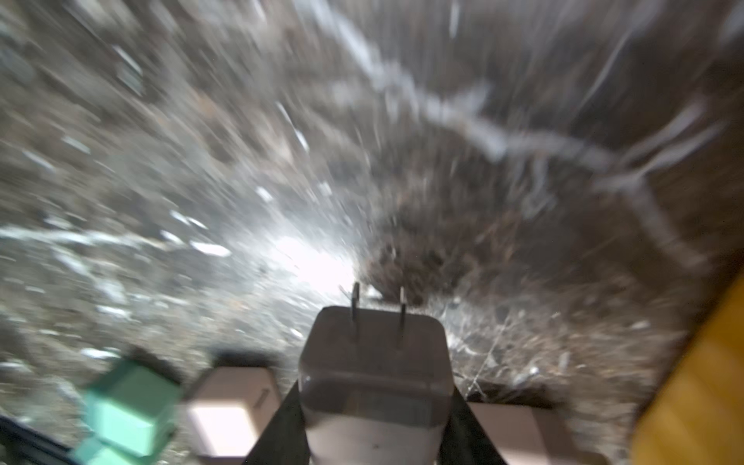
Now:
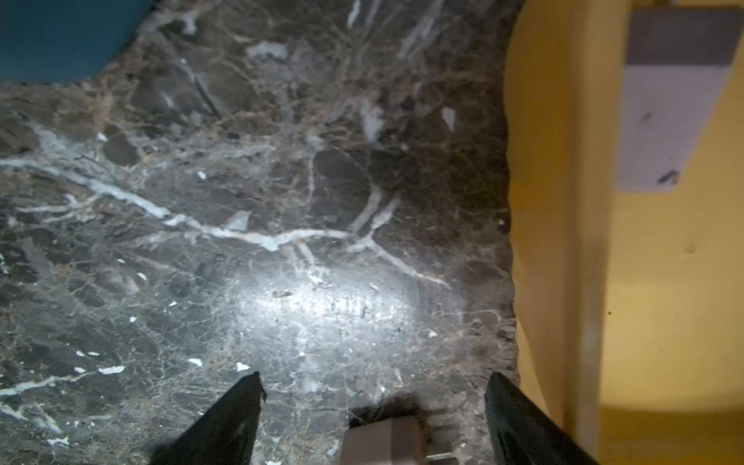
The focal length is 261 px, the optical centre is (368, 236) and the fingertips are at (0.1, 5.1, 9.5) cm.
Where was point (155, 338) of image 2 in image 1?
[281, 225]
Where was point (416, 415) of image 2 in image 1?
[555, 411]
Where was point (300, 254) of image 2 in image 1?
[530, 170]
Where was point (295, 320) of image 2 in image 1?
[473, 255]
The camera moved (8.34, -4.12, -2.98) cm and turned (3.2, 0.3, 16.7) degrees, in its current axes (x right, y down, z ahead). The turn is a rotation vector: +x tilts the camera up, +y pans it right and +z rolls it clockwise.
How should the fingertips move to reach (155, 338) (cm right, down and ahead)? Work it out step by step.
Same point in image 1: (281, 225)
Lens distortion: small
Without the rotation = (281, 225) rotated by (-3.2, -0.3, -16.7) degrees = (282, 265)
Shift in x = 282 - 155 = 127 px
Pixels from centre = 282 - 368 = -86 px
Depth = (focal length * move right - pixels from centre * move ahead) / shift = (261 * 8.34 - (-86) * (-2.98)) / 127 = (2176.74 - 256.28) / 127 = 1920.46 / 127 = 15.1 cm
Right of the camera ~ -12.3 cm
Down from the camera ~ 5.5 cm
From the fingertips = (right, down, depth) - fingertips = (-12.3, 5.5, 15.1) - (0.1, 5.1, 9.5) = (-12.4, 0.4, 5.6) cm
Is that point where the fingertips would close? no
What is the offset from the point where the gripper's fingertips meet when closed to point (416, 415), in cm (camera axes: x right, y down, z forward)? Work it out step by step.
Same point in image 1: (555, 411)
Lens distortion: small
Without the rotation = (555, 411) rotated by (-3.2, -0.3, -16.7) degrees = (605, 368)
Shift in x = 605 - 416 = 189 px
Pixels from centre = 605 - 368 = 237 px
Depth = (focal length * move right - pixels from centre * move ahead) / shift = (261 * 8.34 - 237 * (-2.98)) / 189 = (2176.74 - (-706.26)) / 189 = 2883 / 189 = 15.3 cm
Right of the camera ~ 2.8 cm
Down from the camera ~ 9.8 cm
From the fingertips = (right, down, depth) - fingertips = (2.8, 9.8, 15.3) - (0.1, 5.1, 9.5) = (2.7, 4.7, 5.8) cm
Is that point where the fingertips would close? no
